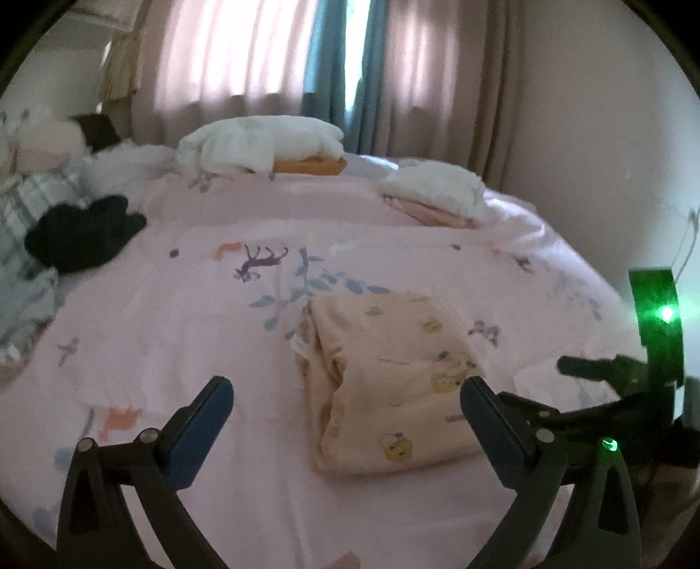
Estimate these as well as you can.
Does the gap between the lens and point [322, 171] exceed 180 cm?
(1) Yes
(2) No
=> 2
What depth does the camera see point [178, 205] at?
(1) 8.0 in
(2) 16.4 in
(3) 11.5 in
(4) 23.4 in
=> 4
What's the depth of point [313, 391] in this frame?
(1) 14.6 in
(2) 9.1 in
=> 2
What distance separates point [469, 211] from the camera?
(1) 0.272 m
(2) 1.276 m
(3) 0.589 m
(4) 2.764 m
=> 3
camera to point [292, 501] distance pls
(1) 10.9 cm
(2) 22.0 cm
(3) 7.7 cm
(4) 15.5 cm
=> 4
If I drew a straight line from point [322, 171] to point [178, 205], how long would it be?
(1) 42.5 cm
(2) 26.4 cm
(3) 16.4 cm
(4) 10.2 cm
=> 1
